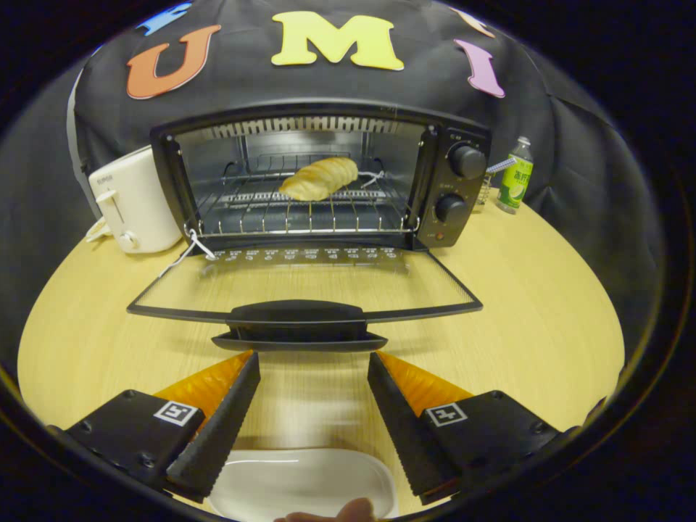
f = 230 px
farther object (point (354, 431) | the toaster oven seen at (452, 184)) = toaster oven seen at (452, 184)
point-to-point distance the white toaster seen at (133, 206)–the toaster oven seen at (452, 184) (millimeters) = 360
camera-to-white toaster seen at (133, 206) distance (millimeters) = 178
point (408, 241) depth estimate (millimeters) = 266
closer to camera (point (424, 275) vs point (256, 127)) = point (256, 127)
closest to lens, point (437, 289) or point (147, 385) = point (147, 385)
